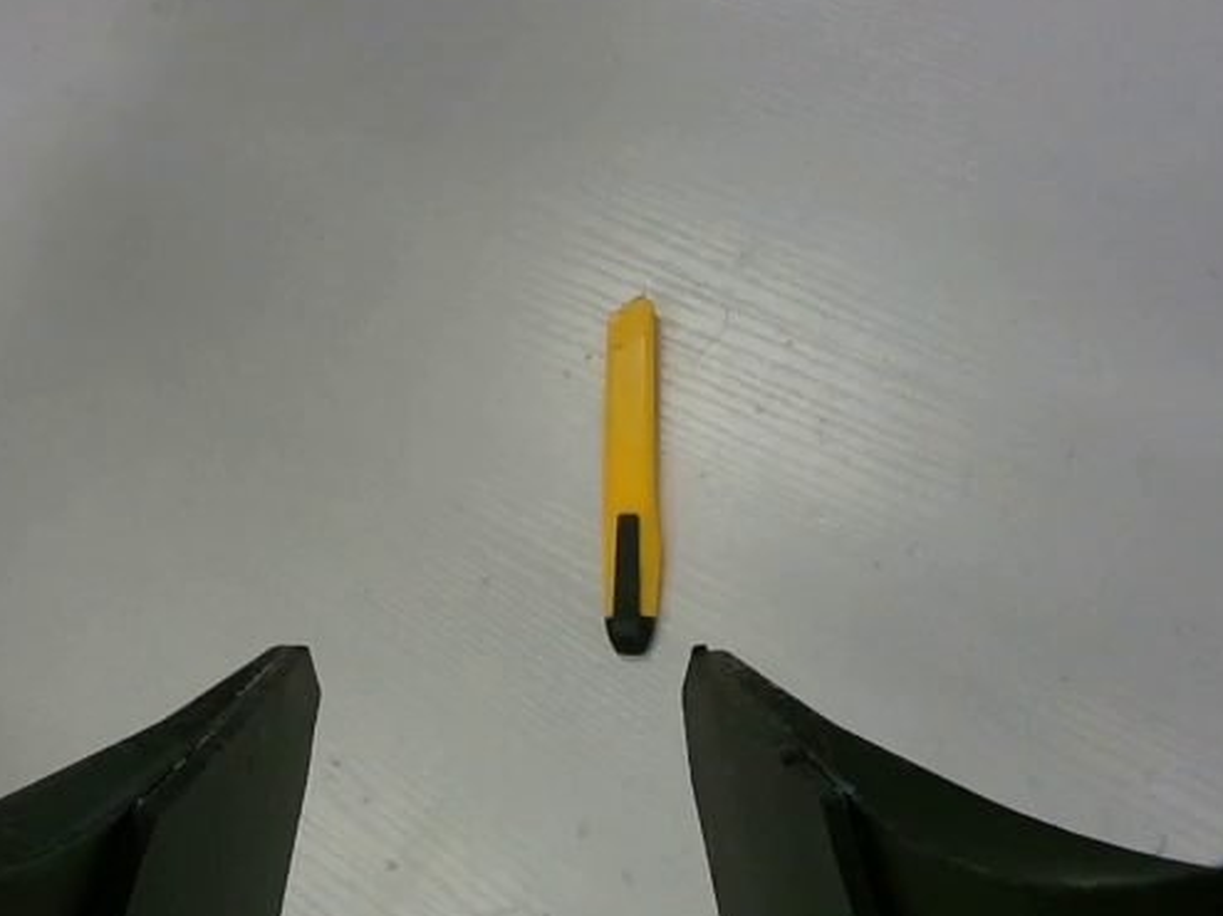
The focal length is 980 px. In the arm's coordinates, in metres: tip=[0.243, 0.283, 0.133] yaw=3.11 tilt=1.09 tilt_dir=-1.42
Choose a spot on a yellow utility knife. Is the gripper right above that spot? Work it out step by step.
Yellow utility knife: at (632, 531)
Where the gripper would land: (658, 698)
Offset right in the image ≈ -0.003 m
Offset up in the image ≈ 0.046 m
Image right, in the arm's axes = (cos(yaw), sin(yaw)) = (cos(3.11), sin(3.11)) = (-1.000, 0.032)
Image up, in the arm's axes = (-sin(yaw), cos(yaw)) = (-0.032, -1.000)
Move = offset right · image right + offset up · image up = -0.003 · (-1.000, 0.032) + 0.046 · (-0.032, -1.000) = (0.002, -0.046) m
Target = tip + move = (0.243, 0.283) + (0.002, -0.046) = (0.245, 0.237) m
Distance to move = √(0.002² + (-0.046)²) = 0.046 m
Lined up (within 0.02 m)? 0.046 ≥ 0.02, so no
